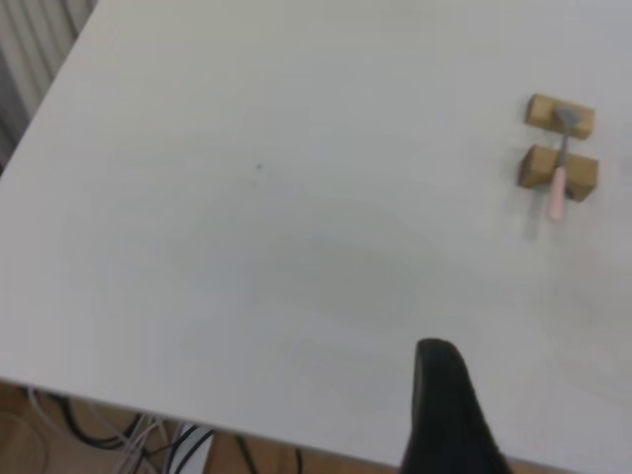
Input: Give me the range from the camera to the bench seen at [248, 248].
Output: ~53.8 cm.
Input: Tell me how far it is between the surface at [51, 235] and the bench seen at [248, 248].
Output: ~16.9 cm.
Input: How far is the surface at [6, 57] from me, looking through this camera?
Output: ~80.6 cm.
